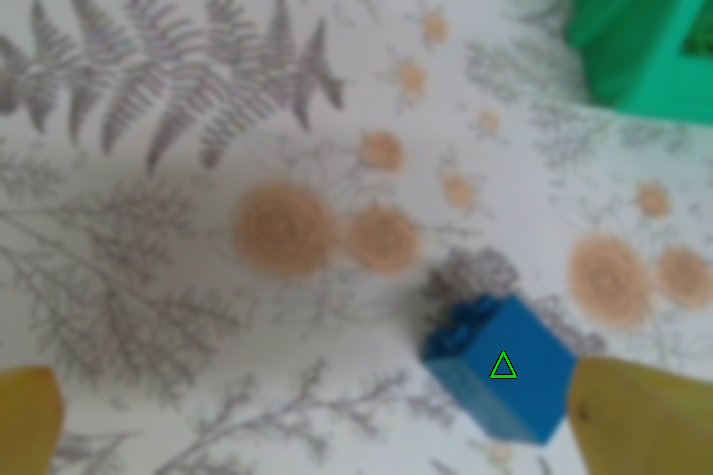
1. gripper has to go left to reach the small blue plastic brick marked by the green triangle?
No.
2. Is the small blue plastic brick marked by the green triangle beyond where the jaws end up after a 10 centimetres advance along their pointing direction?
No.
